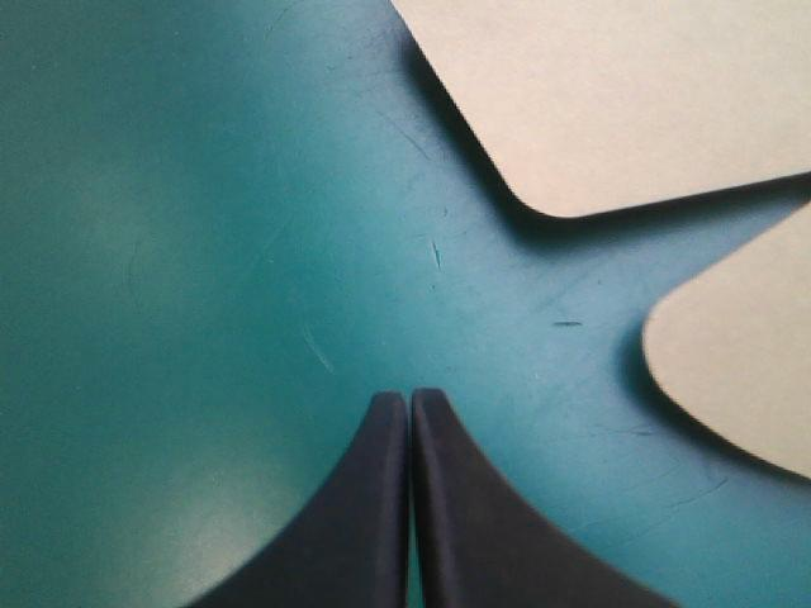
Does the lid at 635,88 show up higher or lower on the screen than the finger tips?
The lid at 635,88 is higher in the camera image.

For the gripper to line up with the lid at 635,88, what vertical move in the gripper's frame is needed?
Roughly 5.3 centimeters up.

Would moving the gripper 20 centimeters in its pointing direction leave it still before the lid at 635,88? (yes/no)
No

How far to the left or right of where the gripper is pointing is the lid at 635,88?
It comes to 8.7 centimeters to the right.

